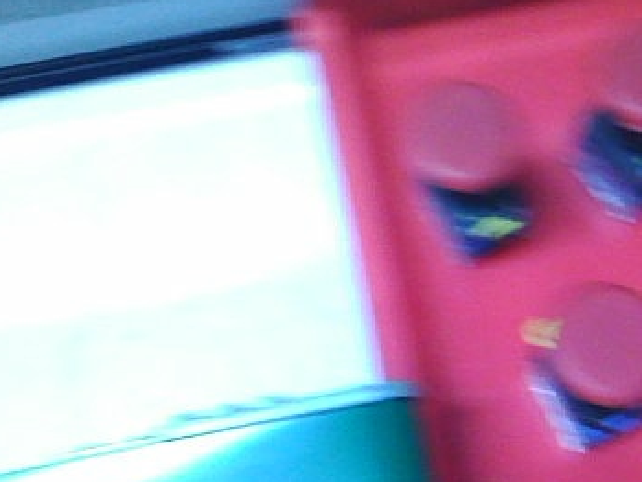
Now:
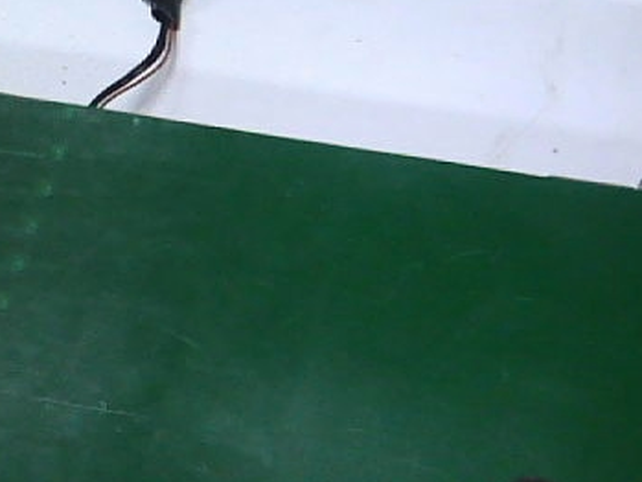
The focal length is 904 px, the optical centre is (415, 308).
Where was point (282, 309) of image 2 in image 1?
out of view
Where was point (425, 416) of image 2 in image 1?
out of view
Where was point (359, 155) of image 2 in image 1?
out of view
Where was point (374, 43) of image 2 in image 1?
out of view
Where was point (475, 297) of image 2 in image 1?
out of view
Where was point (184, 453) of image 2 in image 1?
out of view
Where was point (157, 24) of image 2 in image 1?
out of view
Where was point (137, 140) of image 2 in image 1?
out of view
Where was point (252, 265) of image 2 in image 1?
out of view
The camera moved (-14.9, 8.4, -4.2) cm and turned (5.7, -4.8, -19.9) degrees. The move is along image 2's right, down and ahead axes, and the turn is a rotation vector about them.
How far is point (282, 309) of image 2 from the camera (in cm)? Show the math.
Same point in image 1: out of view, so can't triangulate
Depth by eye ≈ 30.2 cm
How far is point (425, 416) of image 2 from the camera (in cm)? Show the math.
Same point in image 1: out of view, so can't triangulate
Depth by eye ≈ 28.8 cm
